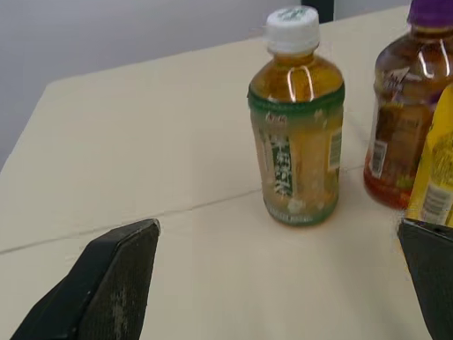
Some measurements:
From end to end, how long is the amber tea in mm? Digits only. 153
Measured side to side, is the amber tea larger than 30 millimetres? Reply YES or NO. YES.
